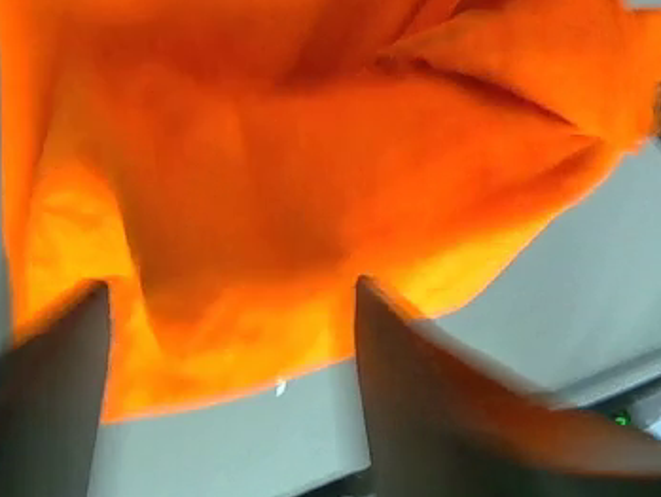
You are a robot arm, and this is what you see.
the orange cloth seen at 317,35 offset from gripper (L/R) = Right: 2cm
